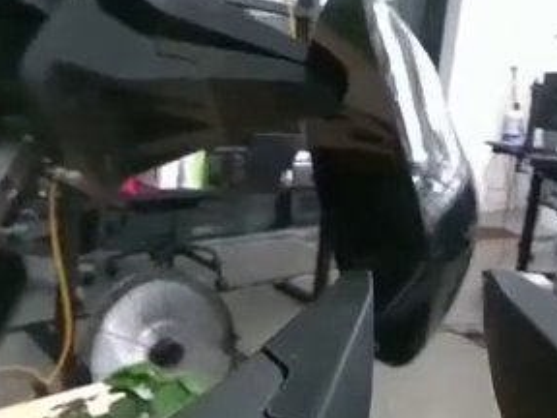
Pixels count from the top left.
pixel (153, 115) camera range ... 0.18 m
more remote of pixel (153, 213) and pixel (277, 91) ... pixel (153, 213)
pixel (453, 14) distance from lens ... 5.10 m
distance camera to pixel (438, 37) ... 5.20 m
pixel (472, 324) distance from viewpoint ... 3.43 m
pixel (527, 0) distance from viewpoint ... 4.99 m
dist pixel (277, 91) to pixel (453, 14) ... 5.39 m
